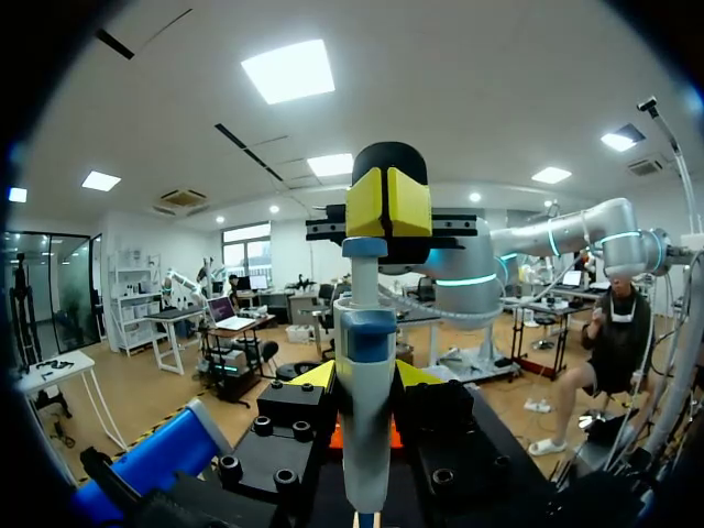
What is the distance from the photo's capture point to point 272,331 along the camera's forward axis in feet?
14.20

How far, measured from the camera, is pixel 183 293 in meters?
2.89

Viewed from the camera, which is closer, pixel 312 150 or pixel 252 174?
pixel 312 150

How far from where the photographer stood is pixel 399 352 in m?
2.27

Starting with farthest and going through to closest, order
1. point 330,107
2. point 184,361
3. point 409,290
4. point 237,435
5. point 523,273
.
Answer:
point 409,290 > point 523,273 > point 184,361 > point 330,107 > point 237,435

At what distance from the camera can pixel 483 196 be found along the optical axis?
433.6 centimetres

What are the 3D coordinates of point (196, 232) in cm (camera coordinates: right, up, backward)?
(-416.4, 106.5, -468.1)

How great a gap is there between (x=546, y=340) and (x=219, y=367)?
4.31m

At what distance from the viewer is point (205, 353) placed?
7.644ft

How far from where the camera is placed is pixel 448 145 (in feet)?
8.20

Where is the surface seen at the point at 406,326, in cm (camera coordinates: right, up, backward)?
(33.6, -39.6, -177.2)

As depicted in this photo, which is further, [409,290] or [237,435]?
[409,290]

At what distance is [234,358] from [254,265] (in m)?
3.68

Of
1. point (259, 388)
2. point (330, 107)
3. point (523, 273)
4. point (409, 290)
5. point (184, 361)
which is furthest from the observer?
point (409, 290)

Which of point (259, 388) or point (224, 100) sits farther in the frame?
point (259, 388)

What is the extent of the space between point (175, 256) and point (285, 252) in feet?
8.89

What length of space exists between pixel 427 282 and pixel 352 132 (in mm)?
3441

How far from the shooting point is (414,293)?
4.88m

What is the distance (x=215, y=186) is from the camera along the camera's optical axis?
9.642 ft

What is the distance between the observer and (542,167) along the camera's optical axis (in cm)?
263.4

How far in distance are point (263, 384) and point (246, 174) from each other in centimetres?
276.7

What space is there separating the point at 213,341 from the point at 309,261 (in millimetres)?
3133

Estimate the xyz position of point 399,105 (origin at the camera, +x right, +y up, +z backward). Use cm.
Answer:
(33.9, 158.6, -173.6)
